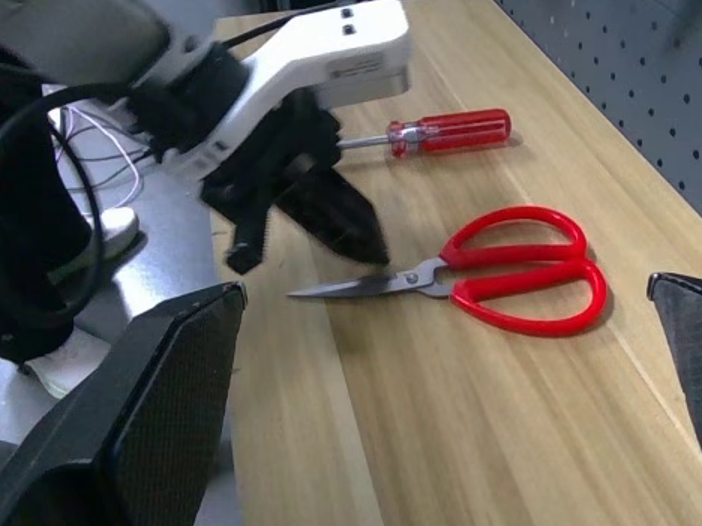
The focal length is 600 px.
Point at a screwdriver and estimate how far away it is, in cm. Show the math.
Pixel: (467, 129)
Edges: (423, 117), (427, 152)
Size in pixels = √((427 − 423)² + (152 − 117)²) = 35 px
Real size ≈ 2.4 cm
Distance from the camera = focal length × real size ÷ size in pixels = 600 × 2.4 ÷ 35 = 41.1 cm
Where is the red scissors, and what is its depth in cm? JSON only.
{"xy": [570, 264], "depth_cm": 32.4}
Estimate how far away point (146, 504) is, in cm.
6.6
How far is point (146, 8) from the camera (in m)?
0.22
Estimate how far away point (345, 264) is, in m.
0.33
